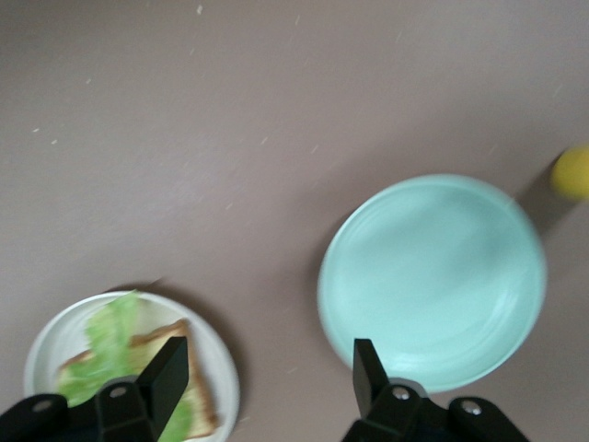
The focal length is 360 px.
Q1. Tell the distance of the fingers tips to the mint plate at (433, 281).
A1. The gap is 8.7 inches.

